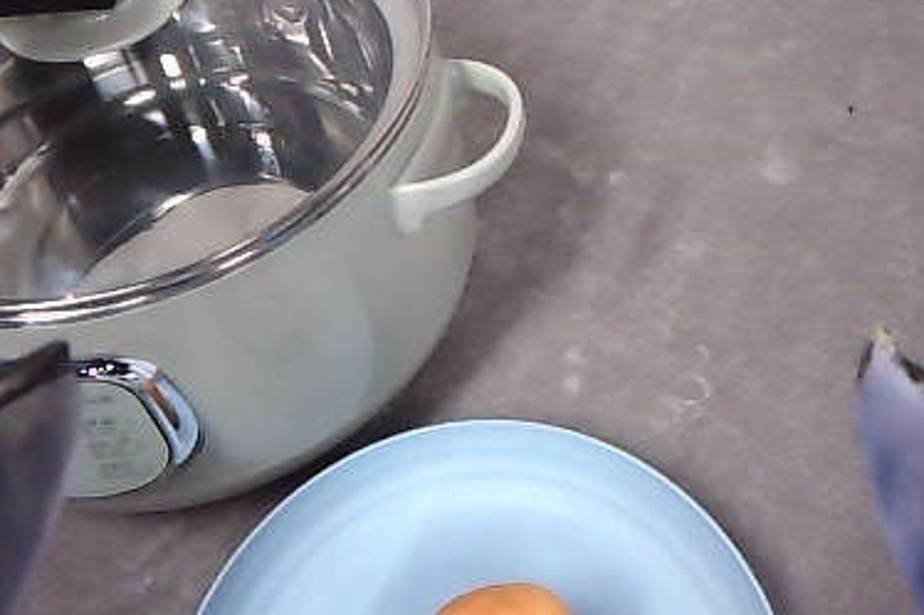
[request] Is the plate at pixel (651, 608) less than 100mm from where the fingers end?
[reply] no
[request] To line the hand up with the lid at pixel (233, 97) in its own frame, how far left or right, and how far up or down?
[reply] 109mm left, 88mm down
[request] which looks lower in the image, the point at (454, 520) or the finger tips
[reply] the point at (454, 520)
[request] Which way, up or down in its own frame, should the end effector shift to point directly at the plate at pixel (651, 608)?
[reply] down
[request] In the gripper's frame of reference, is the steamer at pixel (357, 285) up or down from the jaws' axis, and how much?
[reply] 108mm down
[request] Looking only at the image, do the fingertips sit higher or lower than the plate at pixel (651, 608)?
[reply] higher
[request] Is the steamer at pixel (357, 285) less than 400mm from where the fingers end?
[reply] yes
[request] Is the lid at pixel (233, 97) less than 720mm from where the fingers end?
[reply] yes
